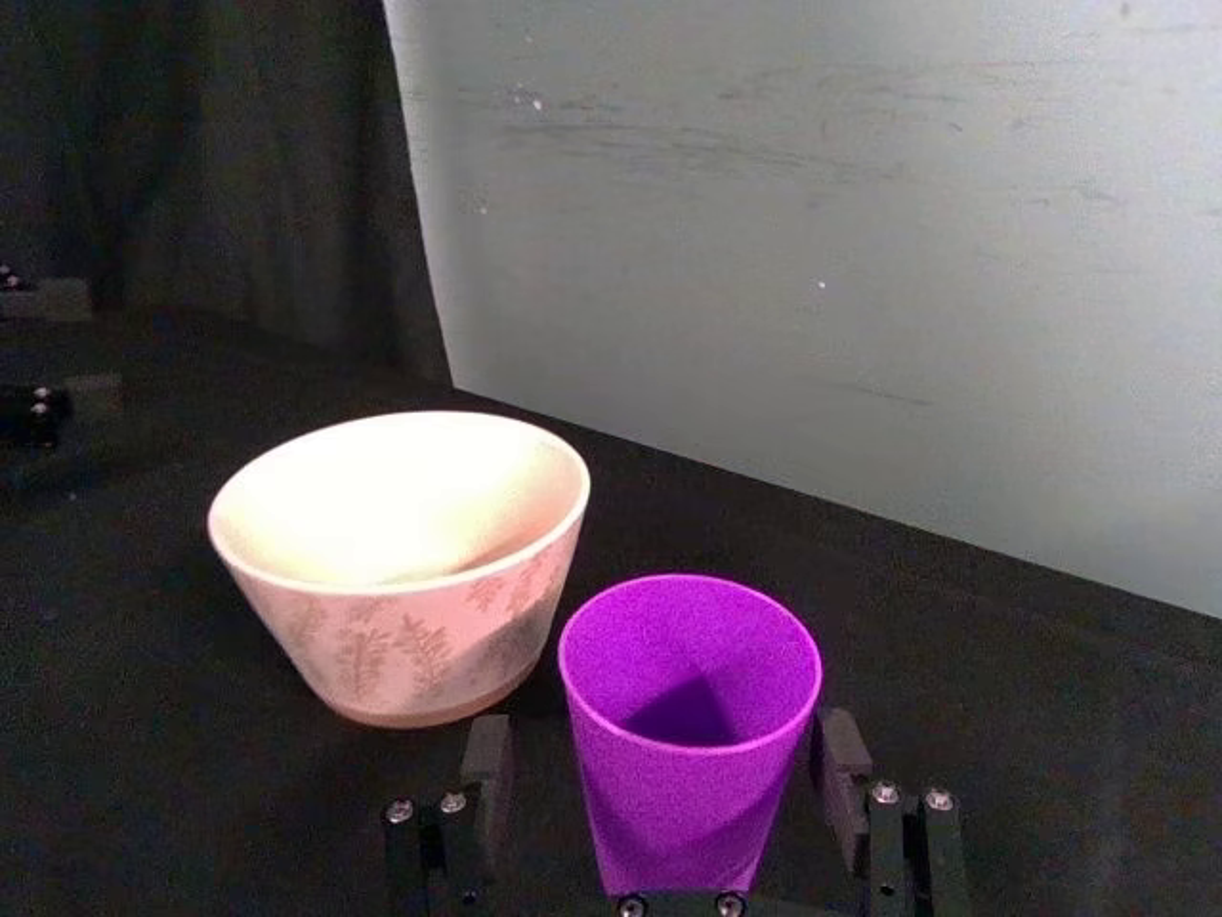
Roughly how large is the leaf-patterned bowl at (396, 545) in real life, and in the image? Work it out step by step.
Physical span ≈ 12.6 cm
Edges: (281, 643), (572, 449)
Span in pixels = √((572 − 281)² + (643 − 449)²) = 350 px
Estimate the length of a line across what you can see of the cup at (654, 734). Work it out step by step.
Physical span ≈ 5.4 cm
Edges: (573, 737), (802, 730)
Span in pixels = √((802 − 573)² + (737 − 730)²) = 229 px
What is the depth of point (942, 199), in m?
0.590
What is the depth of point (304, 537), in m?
0.303
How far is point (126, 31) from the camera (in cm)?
69.6
